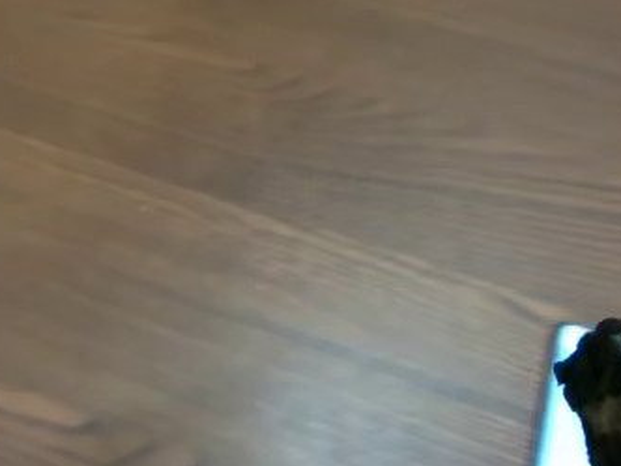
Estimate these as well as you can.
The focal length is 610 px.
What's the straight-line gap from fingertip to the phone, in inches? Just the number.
14.4
